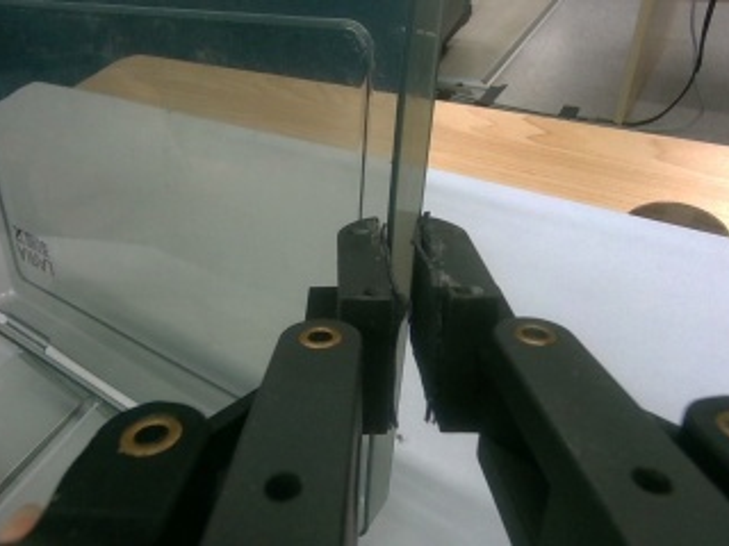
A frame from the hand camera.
Compute the norm of the vector from the point at 554,431 to the point at 527,21. Measure in cm. Answer: Roughly 220.7 centimeters.
I'd like the distance from the camera to the point at 593,249. Measure in cm. Answer: About 22.5 centimeters from the camera.
Is the point at 554,431 more remote from the camera than the point at 572,60? Answer: nope
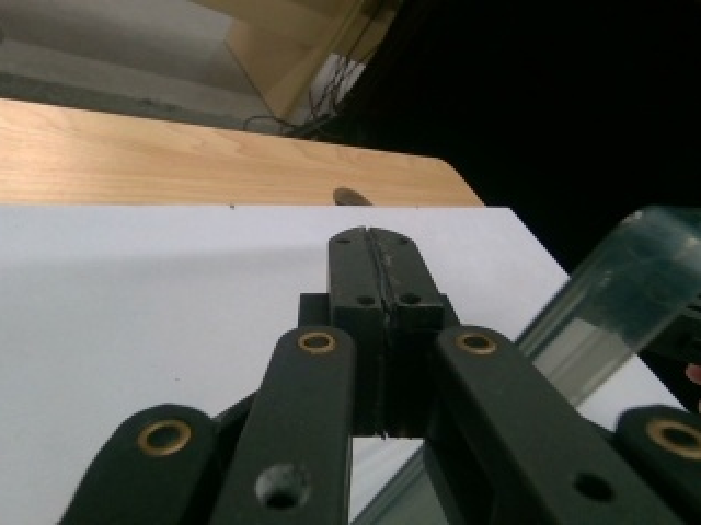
Compute the norm of the vector from the point at 305,169 to the point at 496,351. Measure in cm. Answer: Roughly 35.0 centimeters.
I'd like the distance from the camera to the point at 342,141. Measure in cm. Answer: About 148.1 centimeters from the camera.
Is the point at 496,351 more remote from the camera than the point at 16,357? Answer: nope
